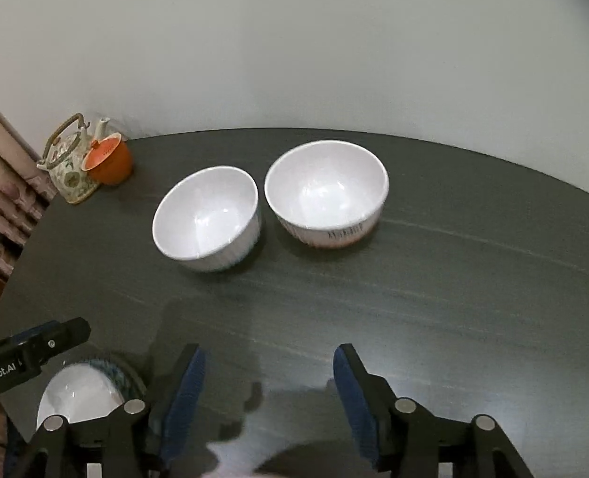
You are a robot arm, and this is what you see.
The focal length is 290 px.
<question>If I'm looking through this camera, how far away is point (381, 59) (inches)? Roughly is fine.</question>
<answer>12 inches.</answer>
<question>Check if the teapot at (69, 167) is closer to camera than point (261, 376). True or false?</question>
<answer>False.</answer>
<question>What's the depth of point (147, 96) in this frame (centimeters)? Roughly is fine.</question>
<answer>43 centimeters.</answer>
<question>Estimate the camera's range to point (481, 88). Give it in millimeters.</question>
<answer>272 millimeters.</answer>
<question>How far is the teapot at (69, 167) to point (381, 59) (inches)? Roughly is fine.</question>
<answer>21 inches.</answer>
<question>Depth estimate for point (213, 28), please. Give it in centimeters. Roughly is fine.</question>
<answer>31 centimeters.</answer>
